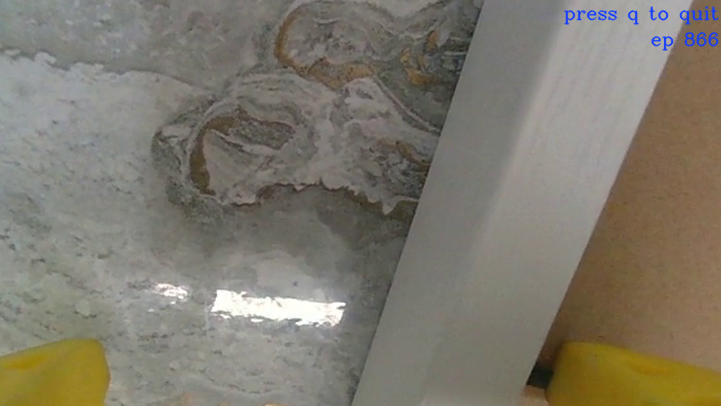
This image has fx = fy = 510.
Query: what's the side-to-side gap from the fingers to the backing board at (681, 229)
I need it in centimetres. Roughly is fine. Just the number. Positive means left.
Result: -7
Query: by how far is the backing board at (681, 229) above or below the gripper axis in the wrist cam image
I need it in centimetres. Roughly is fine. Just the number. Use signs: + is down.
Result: -2
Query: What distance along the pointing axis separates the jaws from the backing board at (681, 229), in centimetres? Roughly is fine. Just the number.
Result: 2
